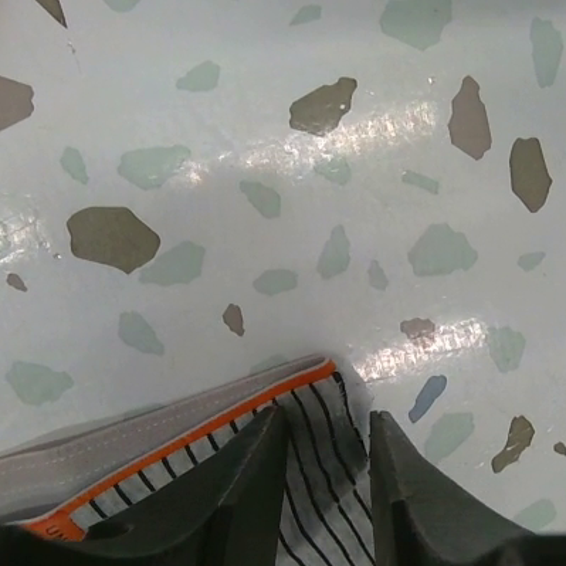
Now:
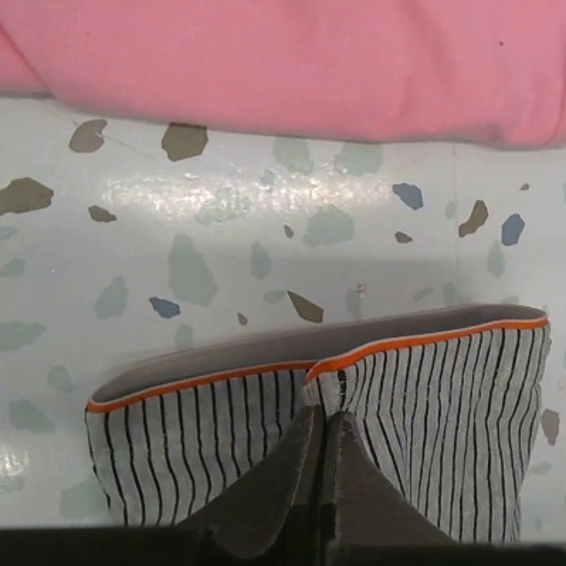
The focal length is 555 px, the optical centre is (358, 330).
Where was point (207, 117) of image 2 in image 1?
out of view
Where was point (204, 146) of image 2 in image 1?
out of view
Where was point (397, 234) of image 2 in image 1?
out of view
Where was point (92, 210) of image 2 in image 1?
out of view
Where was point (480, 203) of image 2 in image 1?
out of view
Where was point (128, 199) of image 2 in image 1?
out of view
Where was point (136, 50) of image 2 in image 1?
out of view
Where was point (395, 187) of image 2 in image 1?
out of view
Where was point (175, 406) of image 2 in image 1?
out of view
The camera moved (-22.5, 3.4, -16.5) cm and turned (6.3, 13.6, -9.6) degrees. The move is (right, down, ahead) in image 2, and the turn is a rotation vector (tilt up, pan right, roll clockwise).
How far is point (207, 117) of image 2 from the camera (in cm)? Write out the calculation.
Match in image 1: out of view, so can't triangulate
Depth: about 18.9 cm
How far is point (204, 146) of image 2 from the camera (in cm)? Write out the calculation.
Match in image 1: out of view, so can't triangulate
Depth: about 19.7 cm
